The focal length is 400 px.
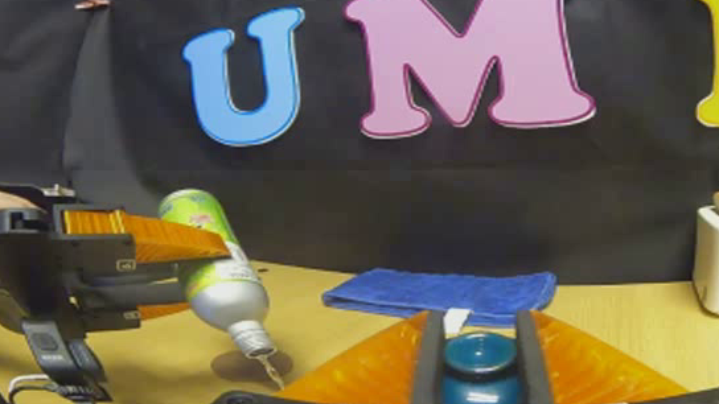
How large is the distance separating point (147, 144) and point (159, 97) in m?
0.16

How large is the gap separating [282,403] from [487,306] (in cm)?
50.6

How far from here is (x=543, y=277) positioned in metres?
0.57

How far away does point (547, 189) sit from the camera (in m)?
0.52

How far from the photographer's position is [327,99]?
0.65 meters

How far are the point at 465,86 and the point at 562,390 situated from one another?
0.51 meters

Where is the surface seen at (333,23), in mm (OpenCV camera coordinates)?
(-61, -325, 593)

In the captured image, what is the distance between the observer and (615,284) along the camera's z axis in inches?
20.09

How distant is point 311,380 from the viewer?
0.325ft

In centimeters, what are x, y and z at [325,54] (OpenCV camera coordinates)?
(-6.9, -27.0, 62.1)

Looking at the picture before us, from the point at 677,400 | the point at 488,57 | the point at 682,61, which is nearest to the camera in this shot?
the point at 677,400

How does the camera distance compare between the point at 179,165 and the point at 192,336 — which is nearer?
the point at 192,336

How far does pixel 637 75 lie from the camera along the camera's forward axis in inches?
15.25

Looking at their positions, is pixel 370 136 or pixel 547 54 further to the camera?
pixel 370 136

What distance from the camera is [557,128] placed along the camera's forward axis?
0.48 m

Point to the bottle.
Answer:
[224, 268]

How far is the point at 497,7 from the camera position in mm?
451

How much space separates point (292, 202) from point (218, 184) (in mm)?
228

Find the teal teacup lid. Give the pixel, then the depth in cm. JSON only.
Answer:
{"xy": [479, 380], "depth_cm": 10.8}
